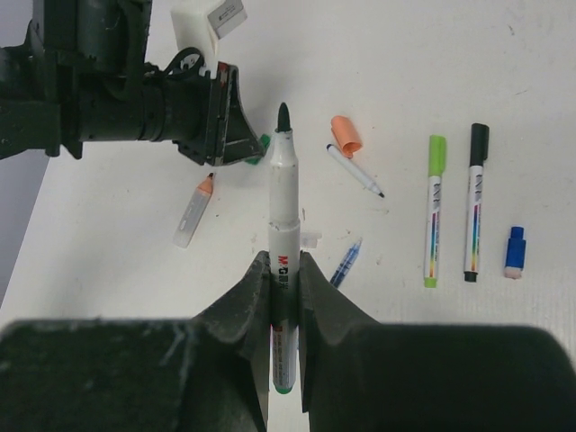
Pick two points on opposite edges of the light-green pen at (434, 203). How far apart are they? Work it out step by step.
Physical span ~ 13.7 cm
Opposite edges: (431, 287), (438, 136)
Span in the image = sqrt((438 - 431)**2 + (287 - 136)**2) = 151 px
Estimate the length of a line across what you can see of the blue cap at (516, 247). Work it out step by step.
Physical span ~ 3.4 cm
Opposite edges: (514, 268), (519, 226)
Span in the image = sqrt((519 - 514)**2 + (268 - 226)**2) = 42 px
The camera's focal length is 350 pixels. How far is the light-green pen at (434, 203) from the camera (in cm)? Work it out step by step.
Depth = focal length * physical span / span in the image = 350 * 13.7 / 151 = 31.8 cm
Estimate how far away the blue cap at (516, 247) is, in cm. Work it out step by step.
Depth = focal length * physical span / span in the image = 350 * 3.4 / 42 = 28.3 cm
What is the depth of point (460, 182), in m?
0.311
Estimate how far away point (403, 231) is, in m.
0.324
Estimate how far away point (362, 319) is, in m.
0.080
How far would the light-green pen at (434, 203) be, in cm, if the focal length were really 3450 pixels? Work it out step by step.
Depth = focal length * physical span / span in the image = 3450 * 13.7 / 151 = 313.0 cm
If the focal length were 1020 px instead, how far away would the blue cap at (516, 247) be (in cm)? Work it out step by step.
Depth = focal length * physical span / span in the image = 1020 * 3.4 / 42 = 82.6 cm
